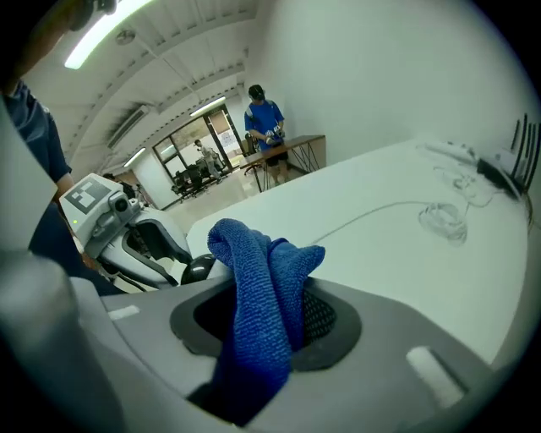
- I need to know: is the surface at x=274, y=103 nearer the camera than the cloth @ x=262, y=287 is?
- No.
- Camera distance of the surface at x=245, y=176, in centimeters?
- The camera is 336.6 centimeters from the surface at x=245, y=176.
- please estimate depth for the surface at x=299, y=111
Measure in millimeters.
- About 1259 millimeters.
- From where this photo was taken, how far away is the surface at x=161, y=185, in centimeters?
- I'd estimate 368.4 centimeters.
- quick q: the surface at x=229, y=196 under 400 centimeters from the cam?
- Yes.
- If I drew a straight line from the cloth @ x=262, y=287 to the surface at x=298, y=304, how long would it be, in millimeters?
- approx 33 millimeters
